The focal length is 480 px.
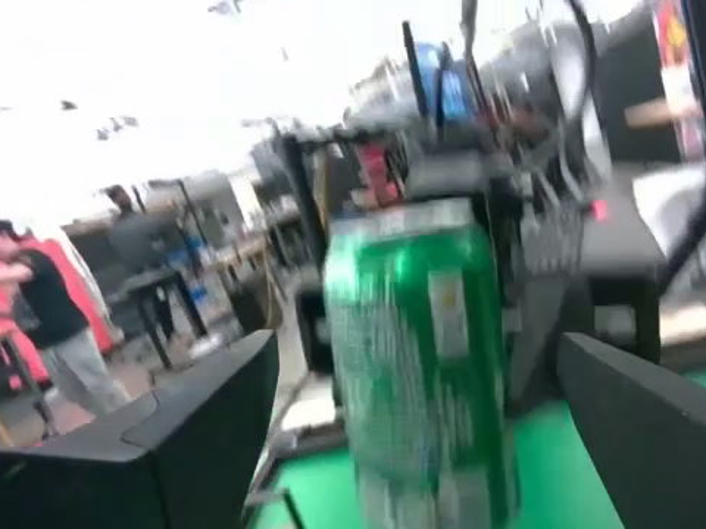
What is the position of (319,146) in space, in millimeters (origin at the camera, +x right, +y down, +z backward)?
(-80, -293, -1190)

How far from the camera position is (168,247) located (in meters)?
4.114

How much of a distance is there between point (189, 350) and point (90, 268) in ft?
4.502

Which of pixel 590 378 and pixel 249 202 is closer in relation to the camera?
pixel 590 378

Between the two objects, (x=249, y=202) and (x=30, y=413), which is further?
(x=249, y=202)

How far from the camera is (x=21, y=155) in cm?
453.8

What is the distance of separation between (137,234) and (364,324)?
4.251 meters

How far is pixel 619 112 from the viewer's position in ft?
12.280

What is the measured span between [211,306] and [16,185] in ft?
6.952

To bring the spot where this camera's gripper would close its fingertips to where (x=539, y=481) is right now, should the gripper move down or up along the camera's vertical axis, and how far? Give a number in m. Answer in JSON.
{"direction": "down", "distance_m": 0.228}

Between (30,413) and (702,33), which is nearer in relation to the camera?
(702,33)

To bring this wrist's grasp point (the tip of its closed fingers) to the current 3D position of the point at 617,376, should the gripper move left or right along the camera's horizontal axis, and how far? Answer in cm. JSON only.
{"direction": "right", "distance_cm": 3.1}

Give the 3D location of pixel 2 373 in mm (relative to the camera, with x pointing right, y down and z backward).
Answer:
(-2749, 862, -3835)

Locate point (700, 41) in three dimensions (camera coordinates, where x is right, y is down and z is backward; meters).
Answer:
(0.398, -0.255, -0.522)

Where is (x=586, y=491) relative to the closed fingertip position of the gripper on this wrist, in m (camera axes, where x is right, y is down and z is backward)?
(0.233, 0.222, -0.381)

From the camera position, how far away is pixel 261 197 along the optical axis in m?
5.308

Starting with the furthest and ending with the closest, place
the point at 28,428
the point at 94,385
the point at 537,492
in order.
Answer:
the point at 28,428, the point at 94,385, the point at 537,492

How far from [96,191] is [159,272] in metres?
1.428

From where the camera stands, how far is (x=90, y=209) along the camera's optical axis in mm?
4853

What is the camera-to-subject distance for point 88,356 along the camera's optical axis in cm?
304.5

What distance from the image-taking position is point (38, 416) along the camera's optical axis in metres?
3.857

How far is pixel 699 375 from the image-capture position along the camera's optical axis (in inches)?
23.48

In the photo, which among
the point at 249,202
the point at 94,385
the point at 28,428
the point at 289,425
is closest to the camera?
the point at 289,425

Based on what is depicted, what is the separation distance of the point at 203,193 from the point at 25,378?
2.308 metres

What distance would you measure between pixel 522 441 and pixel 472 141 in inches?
17.72

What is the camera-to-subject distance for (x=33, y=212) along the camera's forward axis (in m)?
4.738

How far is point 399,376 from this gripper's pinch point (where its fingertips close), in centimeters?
1.9
